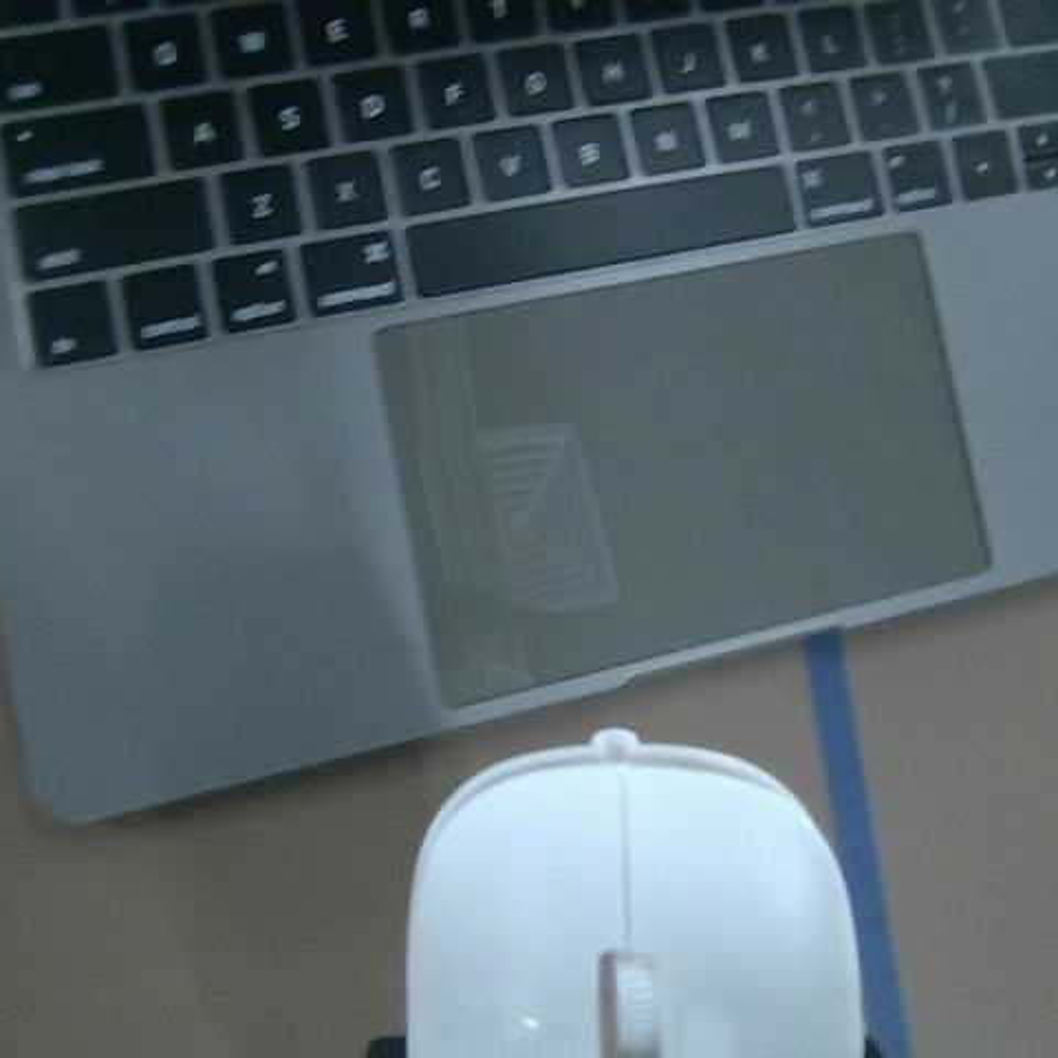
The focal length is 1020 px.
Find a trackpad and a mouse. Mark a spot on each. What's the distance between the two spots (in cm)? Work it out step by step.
Trackpad: pixel (651, 468), depth ≈ 23.9 cm
Mouse: pixel (627, 898), depth ≈ 12.8 cm
Offset across the image ≈ 6.3 cm
Depth offset = 23.9 − 12.8 = 11.1 cm
Total distance = √(offset across the image² + depth offset²) = √(6.3² + 11.1²) = 12.8 cm
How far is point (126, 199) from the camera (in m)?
0.223
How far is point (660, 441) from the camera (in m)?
0.240
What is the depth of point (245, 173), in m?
0.228
